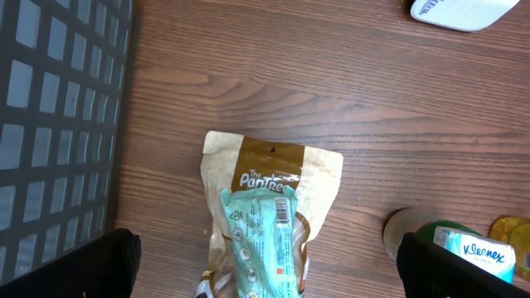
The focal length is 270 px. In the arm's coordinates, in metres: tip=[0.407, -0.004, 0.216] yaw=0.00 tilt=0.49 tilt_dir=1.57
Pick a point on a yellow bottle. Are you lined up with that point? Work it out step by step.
Yellow bottle: at (510, 228)
Spot straight below the gripper: (265, 188)
Error right in the image ≈ 0.271 m
Error up in the image ≈ -0.044 m
Image right, in the arm's axes = (cos(yaw), sin(yaw)) = (cos(0.00), sin(0.00)) = (1.000, 0.000)
Image up, in the arm's axes = (-sin(yaw), cos(yaw)) = (0.000, 1.000)
Move = error right × image right + error up × image up = 0.271 × (1.000, 0.000) + (-0.044) × (0.000, 1.000) = (0.271, -0.044) m
New position = tip + move = (0.407, -0.004) + (0.271, -0.044) = (0.678, -0.048) m
Distance to move = √(0.271² + (-0.044)²) = 0.275 m
Lined up (within 0.02 m)? 0.275 ≥ 0.02, so no
